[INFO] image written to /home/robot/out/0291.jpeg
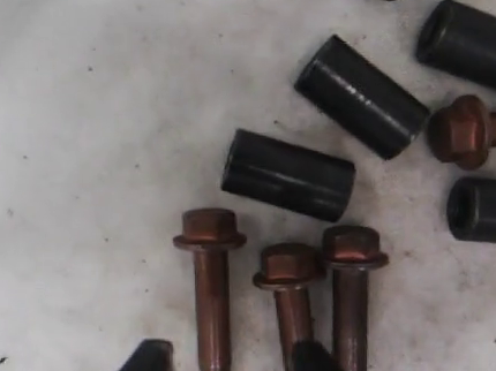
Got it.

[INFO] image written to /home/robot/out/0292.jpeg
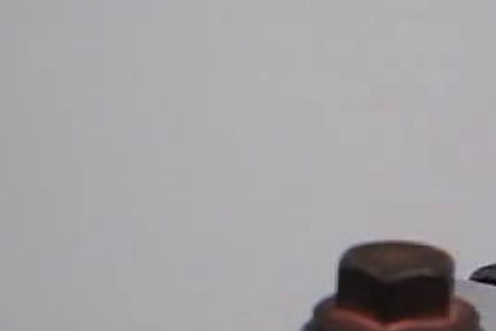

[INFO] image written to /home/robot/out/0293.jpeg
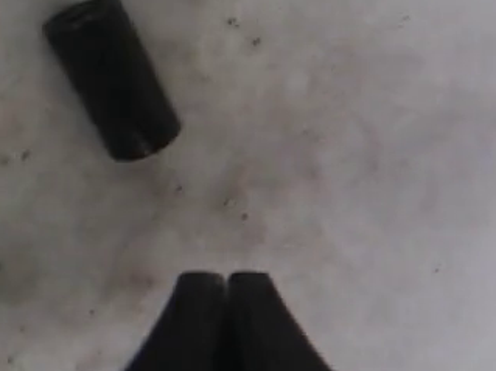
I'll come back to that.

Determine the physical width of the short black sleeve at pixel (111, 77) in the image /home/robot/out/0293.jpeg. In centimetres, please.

1.8

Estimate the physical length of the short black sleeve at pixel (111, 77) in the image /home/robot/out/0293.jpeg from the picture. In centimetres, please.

3.6

